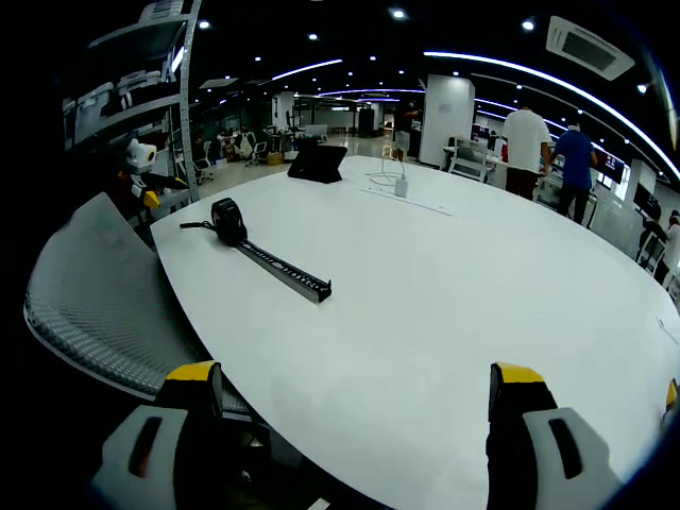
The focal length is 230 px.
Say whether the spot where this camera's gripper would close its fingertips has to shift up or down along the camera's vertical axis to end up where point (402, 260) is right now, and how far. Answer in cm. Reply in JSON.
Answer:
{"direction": "up", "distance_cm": 6.3}

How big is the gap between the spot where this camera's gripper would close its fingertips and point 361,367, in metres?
0.105

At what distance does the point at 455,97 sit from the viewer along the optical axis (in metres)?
4.079

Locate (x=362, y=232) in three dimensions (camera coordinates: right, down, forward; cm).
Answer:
(2.9, -5.9, 45.7)

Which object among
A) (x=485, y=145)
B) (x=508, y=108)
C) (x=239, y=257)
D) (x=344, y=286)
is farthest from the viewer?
(x=508, y=108)

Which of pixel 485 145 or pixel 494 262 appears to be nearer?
pixel 494 262

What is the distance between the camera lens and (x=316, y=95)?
5.119 metres

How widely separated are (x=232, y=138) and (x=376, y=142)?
364.3 cm

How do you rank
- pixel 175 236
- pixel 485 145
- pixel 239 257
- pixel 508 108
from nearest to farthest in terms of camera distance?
pixel 239 257, pixel 175 236, pixel 485 145, pixel 508 108

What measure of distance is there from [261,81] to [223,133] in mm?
1871

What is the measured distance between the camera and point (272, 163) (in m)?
4.382

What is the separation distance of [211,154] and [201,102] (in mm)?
1934

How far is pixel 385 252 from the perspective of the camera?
0.397 meters

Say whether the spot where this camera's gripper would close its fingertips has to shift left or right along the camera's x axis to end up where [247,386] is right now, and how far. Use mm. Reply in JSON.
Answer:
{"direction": "left", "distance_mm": 108}

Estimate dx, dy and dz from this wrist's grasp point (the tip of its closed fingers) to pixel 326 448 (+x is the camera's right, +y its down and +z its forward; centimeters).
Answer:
(-2.3, 10.0, 1.9)

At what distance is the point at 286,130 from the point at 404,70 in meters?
3.515

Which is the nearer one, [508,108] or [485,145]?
[485,145]

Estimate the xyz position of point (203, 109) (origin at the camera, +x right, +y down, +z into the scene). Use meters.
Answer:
(-3.947, -4.116, 4.134)

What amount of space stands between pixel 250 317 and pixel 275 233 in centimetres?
22.5

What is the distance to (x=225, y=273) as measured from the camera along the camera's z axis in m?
0.336

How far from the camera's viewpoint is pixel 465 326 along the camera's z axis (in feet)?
0.850

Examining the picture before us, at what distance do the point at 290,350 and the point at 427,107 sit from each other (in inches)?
245.79

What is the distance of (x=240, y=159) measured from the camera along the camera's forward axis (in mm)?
4704

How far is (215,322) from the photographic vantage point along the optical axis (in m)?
0.253

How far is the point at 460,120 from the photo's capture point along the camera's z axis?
14.315 ft

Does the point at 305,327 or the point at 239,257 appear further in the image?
the point at 239,257

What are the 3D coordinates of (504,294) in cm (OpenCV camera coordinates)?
(25.6, 5.5, 30.6)
